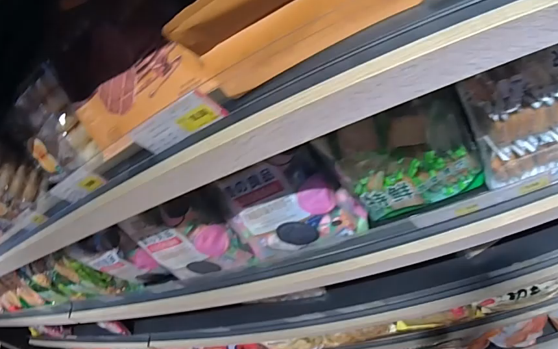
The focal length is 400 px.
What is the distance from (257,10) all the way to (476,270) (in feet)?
2.00

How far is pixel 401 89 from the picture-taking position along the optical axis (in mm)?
253

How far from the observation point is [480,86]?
0.31 m

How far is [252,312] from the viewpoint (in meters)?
0.87

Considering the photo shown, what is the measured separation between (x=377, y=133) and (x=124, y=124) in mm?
252

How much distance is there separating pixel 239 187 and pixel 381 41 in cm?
26.8

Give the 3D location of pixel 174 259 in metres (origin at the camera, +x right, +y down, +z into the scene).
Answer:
(-0.159, 0.126, 0.575)

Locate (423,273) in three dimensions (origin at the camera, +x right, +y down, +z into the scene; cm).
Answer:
(26.9, 19.1, 70.6)

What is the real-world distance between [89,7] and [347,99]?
270 millimetres

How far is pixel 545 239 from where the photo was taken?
58.0cm

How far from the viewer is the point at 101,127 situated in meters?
0.38

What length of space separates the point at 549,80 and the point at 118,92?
15.82 inches

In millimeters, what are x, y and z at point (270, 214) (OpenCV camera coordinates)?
(-11, 48, 483)

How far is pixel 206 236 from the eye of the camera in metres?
0.54

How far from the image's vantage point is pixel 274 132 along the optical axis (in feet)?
0.97

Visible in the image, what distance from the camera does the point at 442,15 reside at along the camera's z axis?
0.24 meters

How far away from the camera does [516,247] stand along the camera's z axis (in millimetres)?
608
